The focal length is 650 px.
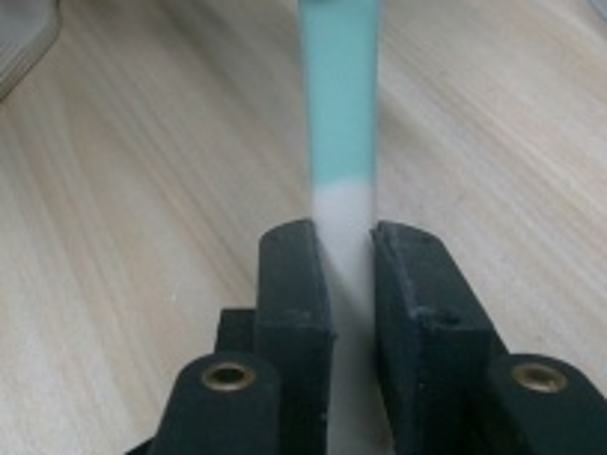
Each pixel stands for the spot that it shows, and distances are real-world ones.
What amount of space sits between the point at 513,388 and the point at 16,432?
105 mm

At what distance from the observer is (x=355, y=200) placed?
102 mm

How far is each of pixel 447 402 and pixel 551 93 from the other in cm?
11.9

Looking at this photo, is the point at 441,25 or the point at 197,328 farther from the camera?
the point at 441,25

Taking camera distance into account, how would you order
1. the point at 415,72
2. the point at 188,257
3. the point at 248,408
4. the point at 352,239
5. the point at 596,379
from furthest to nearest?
the point at 415,72, the point at 188,257, the point at 596,379, the point at 352,239, the point at 248,408

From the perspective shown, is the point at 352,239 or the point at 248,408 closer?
the point at 248,408

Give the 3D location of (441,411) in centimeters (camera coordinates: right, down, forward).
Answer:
(1.6, 2.1, 7.3)

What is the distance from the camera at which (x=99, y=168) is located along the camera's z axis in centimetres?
16.4

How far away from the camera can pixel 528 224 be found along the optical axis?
14.7 centimetres

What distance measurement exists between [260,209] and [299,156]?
1.8 cm

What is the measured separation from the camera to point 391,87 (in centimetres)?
17.2

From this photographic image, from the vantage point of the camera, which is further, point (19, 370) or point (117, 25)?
point (117, 25)

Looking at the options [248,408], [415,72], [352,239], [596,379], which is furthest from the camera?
[415,72]

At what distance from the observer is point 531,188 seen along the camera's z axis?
0.152 meters

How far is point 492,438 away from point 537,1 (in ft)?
0.509

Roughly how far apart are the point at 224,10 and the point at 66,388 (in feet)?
0.387

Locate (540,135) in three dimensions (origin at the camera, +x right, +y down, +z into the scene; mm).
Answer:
(58, -23, 160)

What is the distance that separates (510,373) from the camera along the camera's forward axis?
6.9cm

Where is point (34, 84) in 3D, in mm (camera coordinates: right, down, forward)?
(-77, -41, 183)

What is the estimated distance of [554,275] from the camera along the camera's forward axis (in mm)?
140

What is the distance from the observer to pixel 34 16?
18.8cm

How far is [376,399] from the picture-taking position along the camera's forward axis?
97 millimetres

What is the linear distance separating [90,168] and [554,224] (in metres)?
0.114
